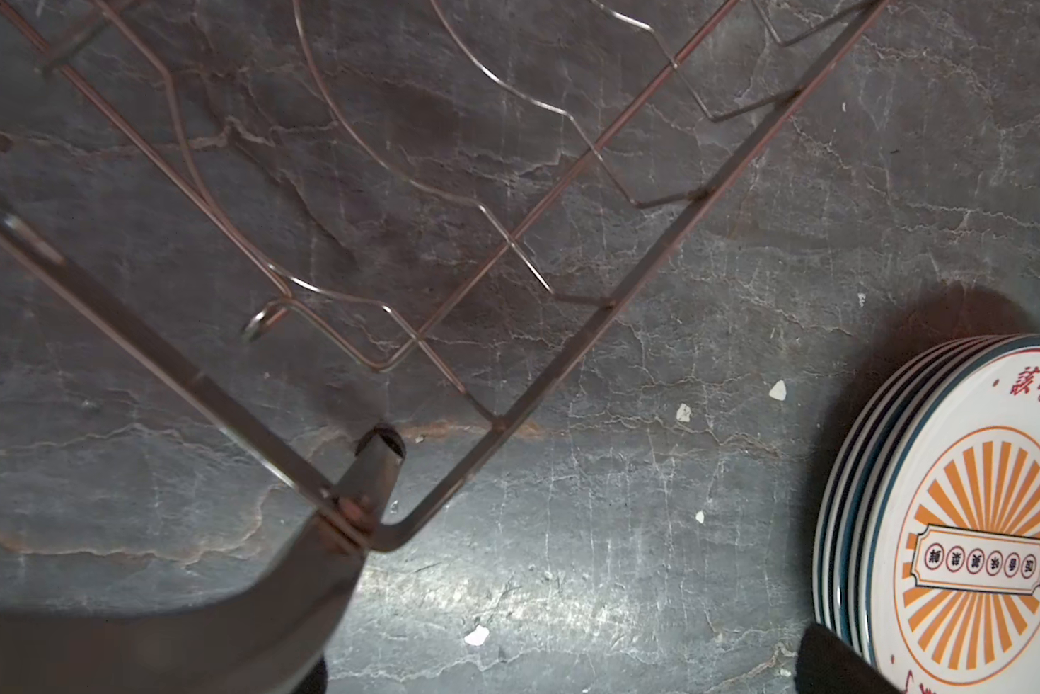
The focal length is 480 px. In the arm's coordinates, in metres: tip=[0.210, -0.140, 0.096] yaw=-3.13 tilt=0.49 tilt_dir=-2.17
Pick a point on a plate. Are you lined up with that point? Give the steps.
Plate: pixel (1017, 466)
Spot straight below the gripper: (487, 511)
Gap right in the image ~ 0.239 m
Gap up in the image ~ 0.004 m
Image right, in the arm's axes = (cos(yaw), sin(yaw)) = (cos(-3.13), sin(-3.13)) = (-1.000, -0.012)
Image up, in the arm's axes = (-sin(yaw), cos(yaw)) = (0.012, -1.000)
Move = gap right * image right + gap up * image up = 0.239 * (-1.000, -0.012) + 0.004 * (0.012, -1.000) = (-0.239, -0.007) m
Target = tip + move = (0.210, -0.140) + (-0.239, -0.007) = (-0.029, -0.147) m
Distance to move = sqrt((-0.239)**2 + (-0.007)**2) = 0.239 m
Lined up (within 0.02 m)? 0.239 >= 0.02, so no
